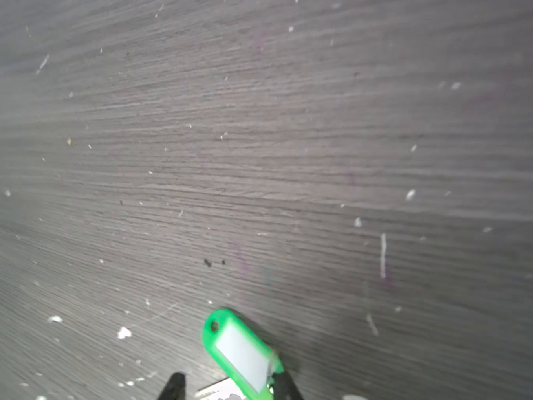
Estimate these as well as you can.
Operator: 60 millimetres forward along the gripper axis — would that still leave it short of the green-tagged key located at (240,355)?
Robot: No.
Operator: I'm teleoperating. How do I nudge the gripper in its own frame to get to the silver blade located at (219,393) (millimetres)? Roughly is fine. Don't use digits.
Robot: Four millimetres to the left, forty-two millimetres down and twenty-five millimetres forward.
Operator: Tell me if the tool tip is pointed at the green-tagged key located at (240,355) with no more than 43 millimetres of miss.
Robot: Yes.
